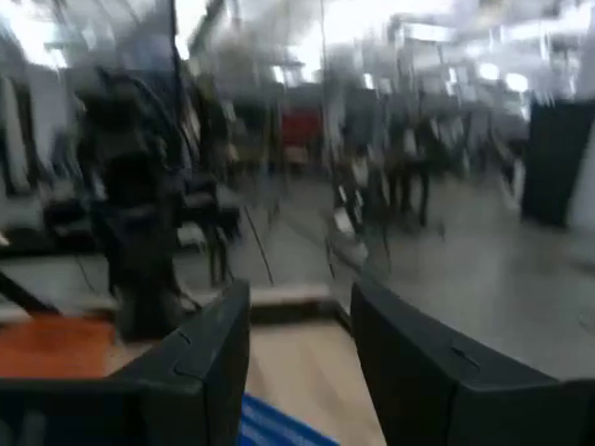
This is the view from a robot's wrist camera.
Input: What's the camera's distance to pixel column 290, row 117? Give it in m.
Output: Roughly 4.515m
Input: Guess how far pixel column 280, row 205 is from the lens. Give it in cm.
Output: Roughly 466.2cm
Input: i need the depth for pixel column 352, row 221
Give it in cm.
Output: Roughly 384.7cm
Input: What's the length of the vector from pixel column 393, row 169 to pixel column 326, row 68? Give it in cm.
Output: Roughly 138.4cm
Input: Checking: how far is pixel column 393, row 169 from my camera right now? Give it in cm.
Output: Roughly 483.9cm
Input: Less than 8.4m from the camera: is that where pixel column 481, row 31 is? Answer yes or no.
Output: Yes
